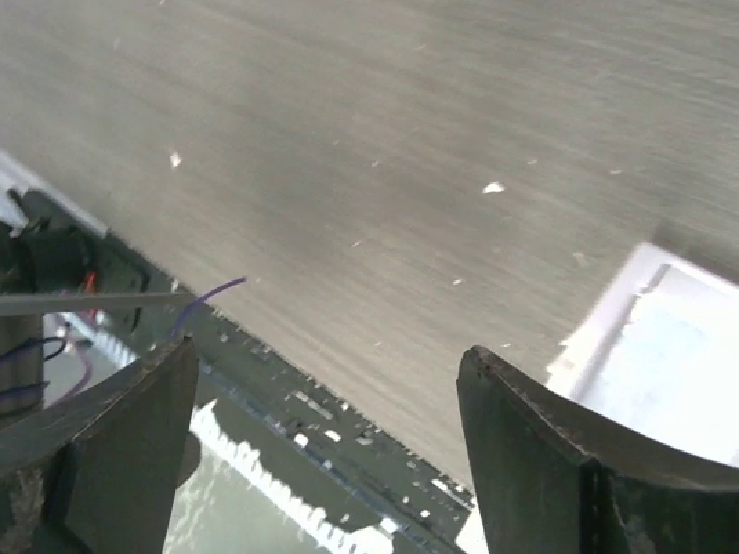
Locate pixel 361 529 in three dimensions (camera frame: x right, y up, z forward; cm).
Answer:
(-0.7, -19.7, 46.2)

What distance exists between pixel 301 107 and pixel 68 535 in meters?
0.381

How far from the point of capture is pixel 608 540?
68 millimetres

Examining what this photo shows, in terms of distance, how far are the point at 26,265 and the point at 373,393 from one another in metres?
0.332

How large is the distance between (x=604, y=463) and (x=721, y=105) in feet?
0.927

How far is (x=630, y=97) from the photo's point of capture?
31.6cm

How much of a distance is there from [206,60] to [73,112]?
18.8cm

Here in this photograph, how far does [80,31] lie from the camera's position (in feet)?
1.760

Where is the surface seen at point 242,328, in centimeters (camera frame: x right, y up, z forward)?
(-10.7, -4.3, 49.6)

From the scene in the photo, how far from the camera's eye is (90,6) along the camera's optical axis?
524 mm

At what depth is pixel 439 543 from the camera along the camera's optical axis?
1.405ft

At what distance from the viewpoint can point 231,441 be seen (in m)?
0.523

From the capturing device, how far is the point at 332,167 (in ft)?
1.379

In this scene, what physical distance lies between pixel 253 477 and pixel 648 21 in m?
0.441

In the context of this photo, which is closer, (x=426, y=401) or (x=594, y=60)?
(x=594, y=60)

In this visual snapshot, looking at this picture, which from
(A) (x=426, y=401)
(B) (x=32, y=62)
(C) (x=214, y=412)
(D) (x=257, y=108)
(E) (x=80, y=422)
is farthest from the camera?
(B) (x=32, y=62)

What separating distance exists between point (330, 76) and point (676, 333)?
0.868 feet

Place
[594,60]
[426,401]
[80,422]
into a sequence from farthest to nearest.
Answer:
[426,401]
[594,60]
[80,422]

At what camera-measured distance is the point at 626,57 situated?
31.3cm

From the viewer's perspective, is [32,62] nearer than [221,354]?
No

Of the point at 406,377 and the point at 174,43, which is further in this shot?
the point at 174,43

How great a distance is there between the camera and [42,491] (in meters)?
0.069

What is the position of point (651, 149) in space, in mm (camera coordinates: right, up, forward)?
(145, 65, 315)
